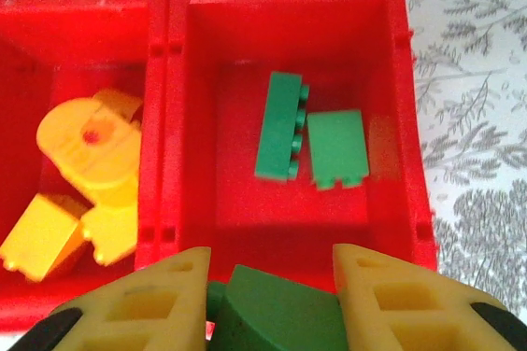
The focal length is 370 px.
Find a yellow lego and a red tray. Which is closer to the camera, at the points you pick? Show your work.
Yellow lego: at (46, 236), depth ≈ 20.7 cm
Red tray: at (41, 52), depth ≈ 23.7 cm
Depths: 20.7 < 23.7
Closer: yellow lego
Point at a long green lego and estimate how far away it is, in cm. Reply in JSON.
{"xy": [268, 313], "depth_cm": 7.6}
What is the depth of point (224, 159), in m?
0.24
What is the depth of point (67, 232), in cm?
20.7
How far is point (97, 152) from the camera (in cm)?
18.6
